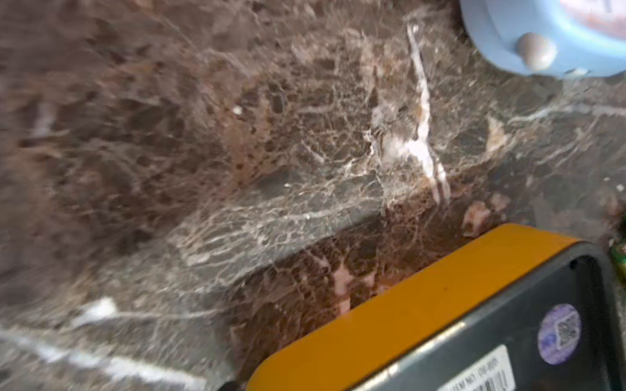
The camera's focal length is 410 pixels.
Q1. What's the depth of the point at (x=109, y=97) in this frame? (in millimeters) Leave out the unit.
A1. 135

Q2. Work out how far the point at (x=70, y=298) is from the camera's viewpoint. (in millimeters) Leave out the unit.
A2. 140

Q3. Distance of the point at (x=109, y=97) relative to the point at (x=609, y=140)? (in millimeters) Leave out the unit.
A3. 228

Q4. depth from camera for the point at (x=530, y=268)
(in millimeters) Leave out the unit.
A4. 145

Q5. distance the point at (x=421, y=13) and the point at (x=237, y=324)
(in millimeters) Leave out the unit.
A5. 132

